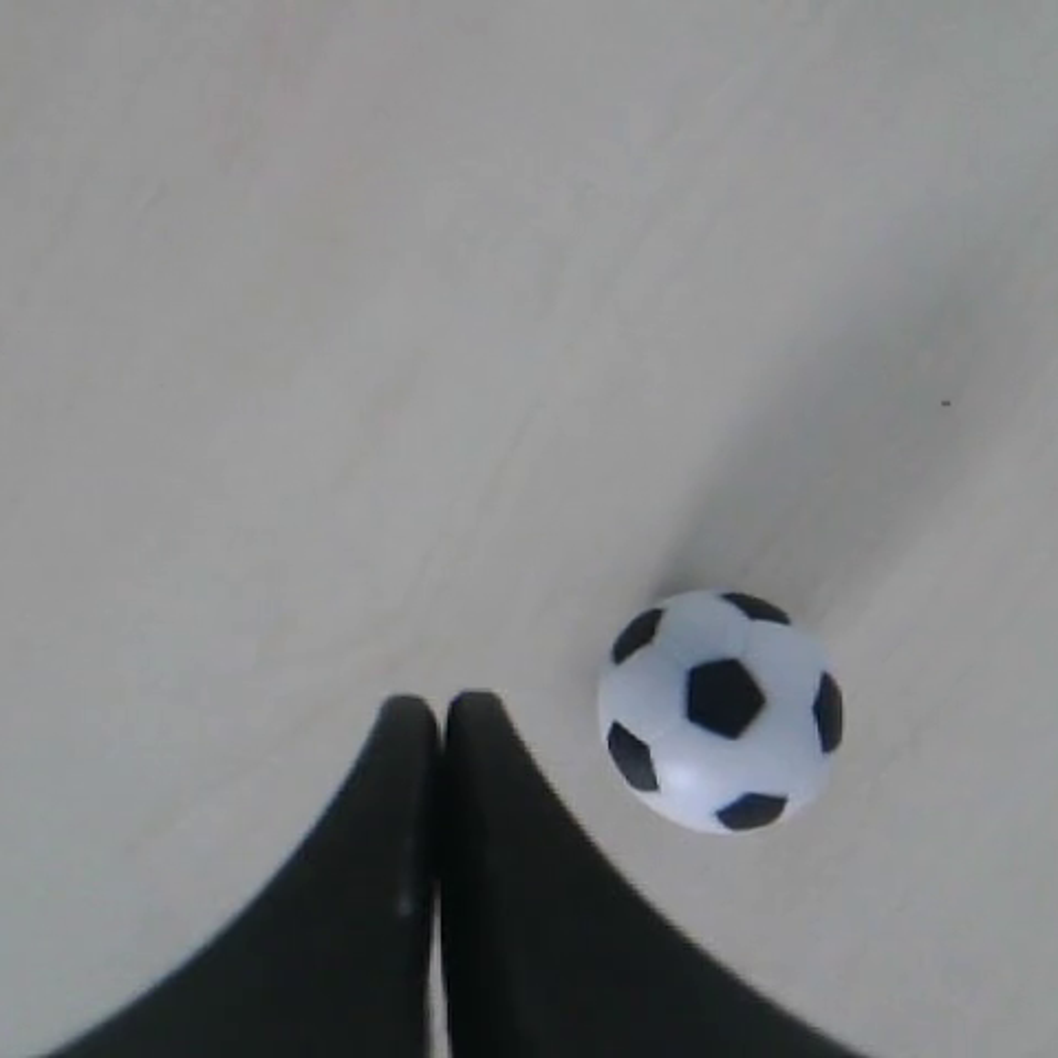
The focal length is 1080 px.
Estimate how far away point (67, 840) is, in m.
0.17
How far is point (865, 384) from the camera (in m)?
0.18
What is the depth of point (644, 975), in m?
0.07
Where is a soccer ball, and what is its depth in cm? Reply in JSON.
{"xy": [719, 710], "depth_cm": 14.9}
